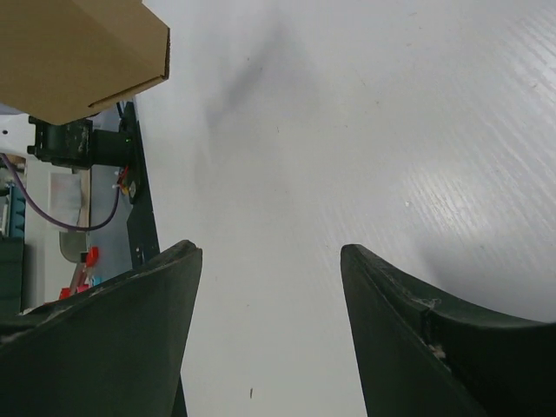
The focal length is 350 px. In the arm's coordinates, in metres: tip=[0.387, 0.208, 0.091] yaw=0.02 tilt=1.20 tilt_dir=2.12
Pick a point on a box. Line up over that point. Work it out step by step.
Box: pixel (76, 56)
Going straight down, the gripper lands at: (387, 249)
Offset right in the image: about -0.145 m
Offset up in the image: about 0.128 m
Image right, in the arm's axes = (cos(yaw), sin(yaw)) = (cos(0.02), sin(0.02)) = (1.000, 0.020)
Image up, in the arm's axes = (-sin(yaw), cos(yaw)) = (-0.020, 1.000)
Move = offset right * image right + offset up * image up = -0.145 * (1.000, 0.020) + 0.128 * (-0.020, 1.000) = (-0.148, 0.125) m
Target = tip + move = (0.387, 0.208) + (-0.148, 0.125) = (0.239, 0.333) m
Distance to move = sqrt((-0.148)^2 + 0.125^2) = 0.194 m
Already lined up (within 0.02 m)? 0.194 >= 0.02, so no
